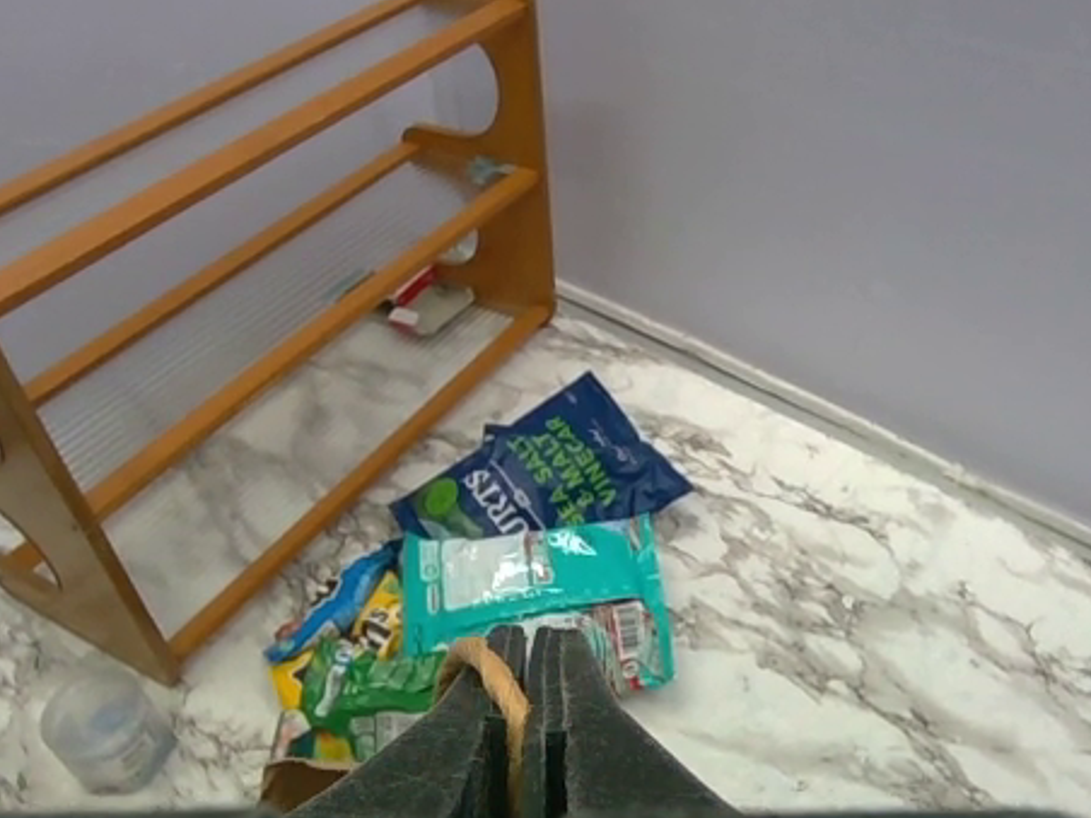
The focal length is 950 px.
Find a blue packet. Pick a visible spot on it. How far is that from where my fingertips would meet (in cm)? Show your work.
Where the fingertips would meet: pixel (532, 642), depth ≈ 14.9 cm
Blue packet: pixel (568, 462), depth ≈ 68.8 cm
Forward = object depth − fingertip depth = 68.8 − 14.9 = 53.9 cm
Right of the fingertips ≈ 0.1 cm
Down from the fingertips ≈ -6.4 cm
Total distance = √(forward² + right² + down²) = √(53.9² + 0.1² + (-6.4)²) = 54.3 cm
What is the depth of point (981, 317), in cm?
67.2
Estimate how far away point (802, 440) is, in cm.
78.0
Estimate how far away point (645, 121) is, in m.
0.784
